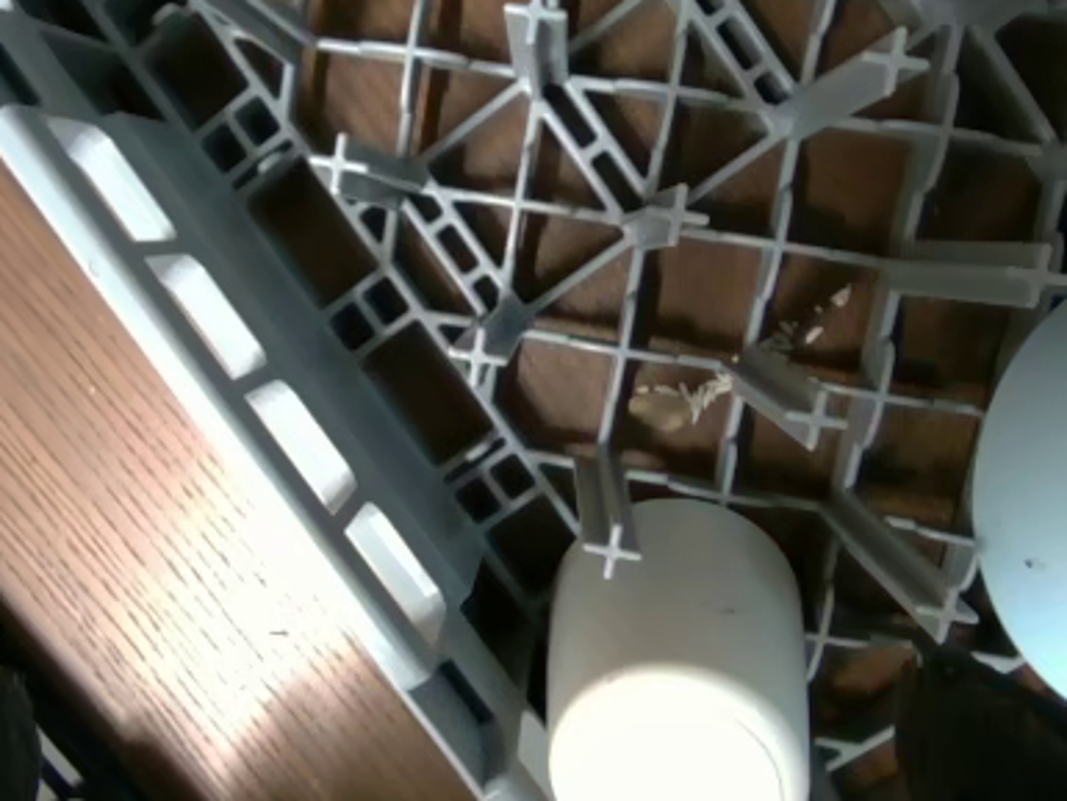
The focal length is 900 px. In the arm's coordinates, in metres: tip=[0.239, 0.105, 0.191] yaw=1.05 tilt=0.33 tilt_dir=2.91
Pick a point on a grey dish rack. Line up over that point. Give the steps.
Grey dish rack: at (31, 12)
Where the gripper would land: (509, 414)
Gap right in the picture ≈ -0.132 m
Gap up in the picture ≈ 0.115 m
Picture right, in the arm's axes = (cos(yaw), sin(yaw)) = (cos(1.05), sin(1.05)) = (0.498, 0.867)
Picture up, in the arm's axes = (-sin(yaw), cos(yaw)) = (-0.867, 0.498)
Move = gap right × picture right + gap up × picture up = -0.132 × (0.498, 0.867) + 0.115 × (-0.867, 0.498) = (-0.165, -0.057) m
Goal = tip + move = (0.239, 0.105) + (-0.165, -0.057) = (0.074, 0.048) m
Distance to move = √((-0.165)² + (-0.057)²) = 0.175 m
Lined up before the move (within 0.02 m)? 0.175 ≥ 0.02, so no
